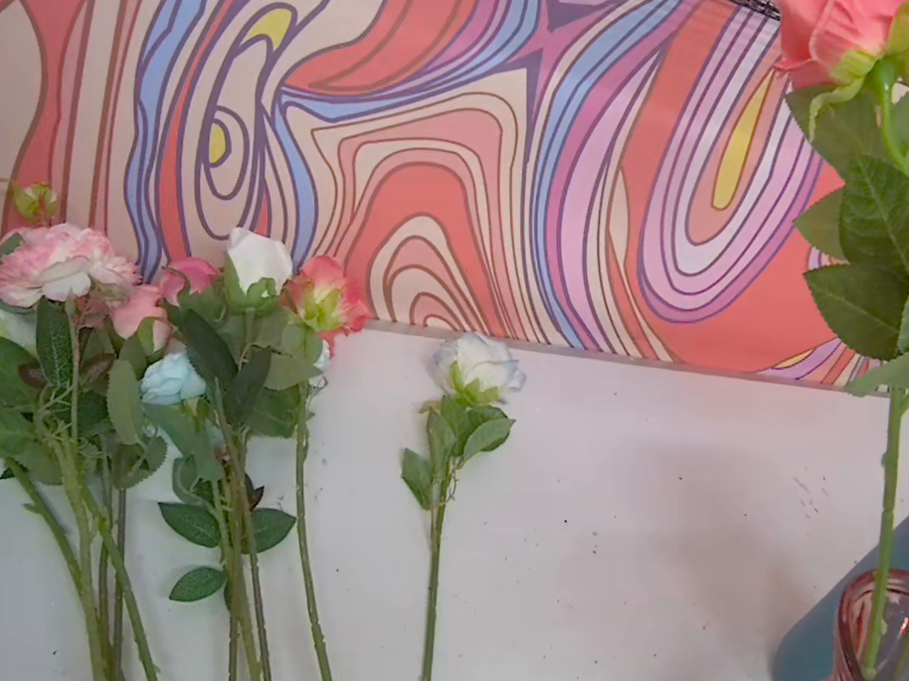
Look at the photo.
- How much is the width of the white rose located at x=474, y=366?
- The estimated width of the white rose located at x=474, y=366 is 0.065 m.
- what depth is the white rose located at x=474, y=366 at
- In this image, the depth of the white rose located at x=474, y=366 is roughly 0.589 m.
